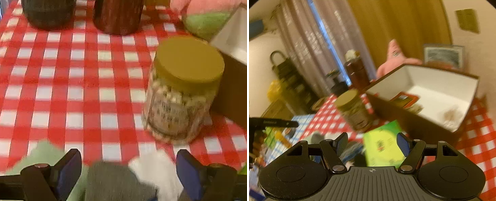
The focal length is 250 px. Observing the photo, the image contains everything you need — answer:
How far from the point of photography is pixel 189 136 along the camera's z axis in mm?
373

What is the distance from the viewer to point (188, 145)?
15.18 inches

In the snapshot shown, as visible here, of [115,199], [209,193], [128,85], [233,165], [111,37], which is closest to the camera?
[209,193]

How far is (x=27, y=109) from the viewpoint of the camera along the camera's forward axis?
391 millimetres

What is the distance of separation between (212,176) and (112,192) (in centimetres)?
16.9

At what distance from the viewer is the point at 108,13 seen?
52.1 centimetres

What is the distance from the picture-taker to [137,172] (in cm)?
27.8

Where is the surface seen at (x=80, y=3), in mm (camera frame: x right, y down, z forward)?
(-116, -256, 633)

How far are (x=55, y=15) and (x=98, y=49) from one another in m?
0.122

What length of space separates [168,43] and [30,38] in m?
0.325

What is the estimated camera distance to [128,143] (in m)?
0.379

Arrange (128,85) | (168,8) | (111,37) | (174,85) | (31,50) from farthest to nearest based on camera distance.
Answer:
(168,8) → (111,37) → (31,50) → (128,85) → (174,85)

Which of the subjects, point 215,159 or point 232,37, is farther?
point 232,37

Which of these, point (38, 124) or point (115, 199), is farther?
point (38, 124)

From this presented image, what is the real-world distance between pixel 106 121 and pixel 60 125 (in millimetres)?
73

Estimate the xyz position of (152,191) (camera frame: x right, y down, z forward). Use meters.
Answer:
(0.029, 0.092, 0.245)

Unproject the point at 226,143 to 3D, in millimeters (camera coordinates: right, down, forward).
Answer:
(170, 73, 391)

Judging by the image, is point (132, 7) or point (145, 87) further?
point (132, 7)

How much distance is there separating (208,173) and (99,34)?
0.493 meters

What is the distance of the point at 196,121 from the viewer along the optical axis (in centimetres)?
34.9

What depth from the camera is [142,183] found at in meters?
0.249

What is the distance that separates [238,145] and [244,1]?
0.398 meters

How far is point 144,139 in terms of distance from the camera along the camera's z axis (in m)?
0.387
